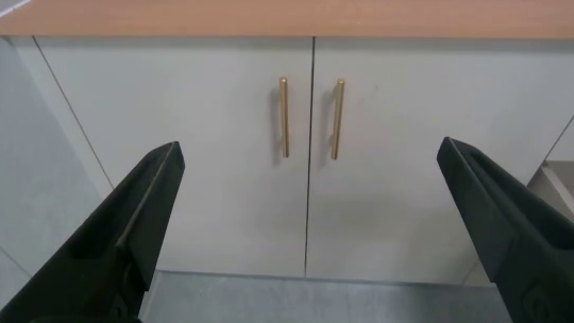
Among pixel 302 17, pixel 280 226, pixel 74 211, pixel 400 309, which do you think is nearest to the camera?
pixel 302 17

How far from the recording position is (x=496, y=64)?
469 mm

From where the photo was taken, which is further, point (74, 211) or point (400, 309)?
point (400, 309)

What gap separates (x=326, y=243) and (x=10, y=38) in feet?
2.21

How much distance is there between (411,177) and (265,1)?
15.24 inches

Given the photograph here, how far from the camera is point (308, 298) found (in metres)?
0.95

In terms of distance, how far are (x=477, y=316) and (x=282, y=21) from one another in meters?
0.91

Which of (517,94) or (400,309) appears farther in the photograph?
(400,309)

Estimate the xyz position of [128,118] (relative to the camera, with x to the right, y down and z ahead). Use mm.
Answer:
(-262, -70, 564)

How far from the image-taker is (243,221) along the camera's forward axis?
0.73 metres

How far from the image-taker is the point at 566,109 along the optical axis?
0.52 metres

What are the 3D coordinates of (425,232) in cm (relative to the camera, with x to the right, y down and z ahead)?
(29.5, 15.2, 73.3)

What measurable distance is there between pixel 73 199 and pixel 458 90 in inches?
26.57

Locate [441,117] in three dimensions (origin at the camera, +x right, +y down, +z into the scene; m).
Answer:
(0.238, -0.068, 0.533)

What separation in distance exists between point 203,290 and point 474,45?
87.4 cm

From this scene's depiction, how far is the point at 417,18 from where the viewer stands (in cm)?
45.5

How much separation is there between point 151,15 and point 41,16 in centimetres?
15.4

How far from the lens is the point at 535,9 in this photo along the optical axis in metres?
0.49

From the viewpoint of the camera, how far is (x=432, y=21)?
17.66 inches

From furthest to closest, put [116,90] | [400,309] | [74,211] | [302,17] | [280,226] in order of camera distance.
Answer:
[400,309], [280,226], [74,211], [116,90], [302,17]

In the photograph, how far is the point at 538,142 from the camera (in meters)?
0.56

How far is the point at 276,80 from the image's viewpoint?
0.50 metres

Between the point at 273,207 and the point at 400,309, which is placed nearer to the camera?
the point at 273,207
